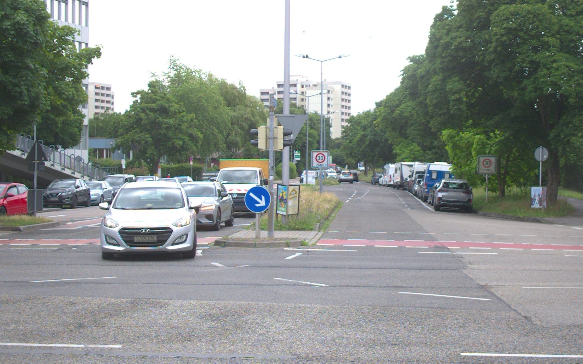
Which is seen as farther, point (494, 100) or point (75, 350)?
point (494, 100)

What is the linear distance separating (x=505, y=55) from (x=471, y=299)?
31.8 meters

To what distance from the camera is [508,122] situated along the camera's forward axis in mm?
45439

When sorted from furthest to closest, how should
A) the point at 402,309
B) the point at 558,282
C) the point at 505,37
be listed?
the point at 505,37, the point at 558,282, the point at 402,309

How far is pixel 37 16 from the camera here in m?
29.9

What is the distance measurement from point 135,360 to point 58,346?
3.38 ft

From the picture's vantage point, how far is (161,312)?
35.8 feet

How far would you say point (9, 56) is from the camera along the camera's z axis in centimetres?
2978

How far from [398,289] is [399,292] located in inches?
16.5

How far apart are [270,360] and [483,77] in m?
45.6

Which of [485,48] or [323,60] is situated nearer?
[485,48]

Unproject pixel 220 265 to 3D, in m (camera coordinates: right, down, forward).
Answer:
(-1.18, 1.48, 17.84)

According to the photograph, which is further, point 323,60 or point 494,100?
point 323,60

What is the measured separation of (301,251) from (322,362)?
13.0 m

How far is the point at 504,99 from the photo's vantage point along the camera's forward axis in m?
48.6

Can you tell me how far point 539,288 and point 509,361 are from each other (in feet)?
19.6

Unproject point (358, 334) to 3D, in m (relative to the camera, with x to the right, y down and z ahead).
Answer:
(0.64, 1.43, 9.56)

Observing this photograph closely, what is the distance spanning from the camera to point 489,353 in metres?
8.57

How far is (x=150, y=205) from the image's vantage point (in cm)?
2025

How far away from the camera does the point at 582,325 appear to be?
1023 cm

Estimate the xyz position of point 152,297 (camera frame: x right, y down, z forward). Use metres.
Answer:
(-1.68, 1.44, 12.74)

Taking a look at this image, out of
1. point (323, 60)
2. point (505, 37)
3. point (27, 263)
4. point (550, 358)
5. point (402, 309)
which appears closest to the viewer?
point (550, 358)

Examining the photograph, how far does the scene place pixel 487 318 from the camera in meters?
10.8
